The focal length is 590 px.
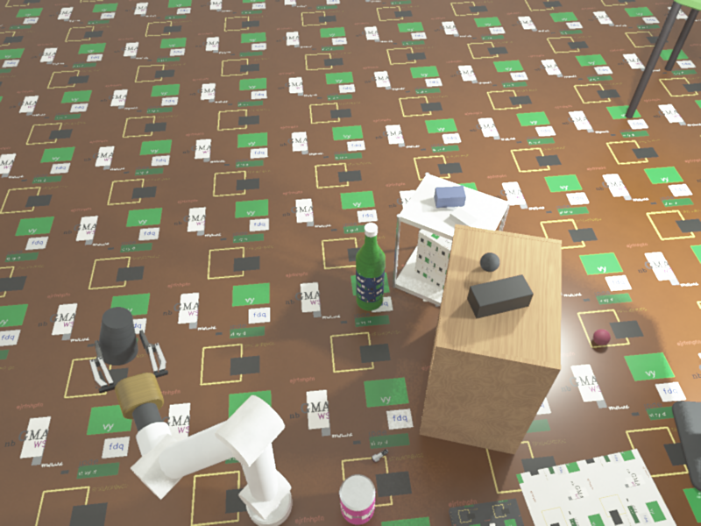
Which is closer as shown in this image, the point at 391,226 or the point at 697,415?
the point at 697,415

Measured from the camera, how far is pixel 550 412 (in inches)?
56.42

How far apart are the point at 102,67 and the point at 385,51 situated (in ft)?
3.79

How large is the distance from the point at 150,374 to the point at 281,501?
0.41 m

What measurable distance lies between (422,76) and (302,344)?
1.28 m

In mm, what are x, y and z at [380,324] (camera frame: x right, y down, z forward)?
(82, 168, 1599)

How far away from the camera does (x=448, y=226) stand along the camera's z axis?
1.42 metres

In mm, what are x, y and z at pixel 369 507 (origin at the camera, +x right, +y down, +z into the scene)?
(39, 501, 1205)

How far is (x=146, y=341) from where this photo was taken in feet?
3.93

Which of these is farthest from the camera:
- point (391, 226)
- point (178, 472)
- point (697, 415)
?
point (391, 226)

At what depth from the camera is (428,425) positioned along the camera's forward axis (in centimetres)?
135.4

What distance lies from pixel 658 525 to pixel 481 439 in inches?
16.00

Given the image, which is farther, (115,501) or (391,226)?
(391,226)

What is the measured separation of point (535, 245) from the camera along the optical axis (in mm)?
1233

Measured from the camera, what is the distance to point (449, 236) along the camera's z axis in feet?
4.63

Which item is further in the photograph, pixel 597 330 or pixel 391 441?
pixel 597 330

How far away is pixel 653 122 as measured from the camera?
212.1 centimetres

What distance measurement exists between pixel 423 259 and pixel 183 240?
73.8cm

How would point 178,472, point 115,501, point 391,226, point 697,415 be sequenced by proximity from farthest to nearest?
point 391,226, point 697,415, point 115,501, point 178,472

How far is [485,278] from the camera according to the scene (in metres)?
1.18

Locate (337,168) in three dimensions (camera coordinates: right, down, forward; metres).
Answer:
(-0.043, -0.320, 1.992)

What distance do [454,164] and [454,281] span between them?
0.91 m

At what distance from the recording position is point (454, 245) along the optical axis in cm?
123.7
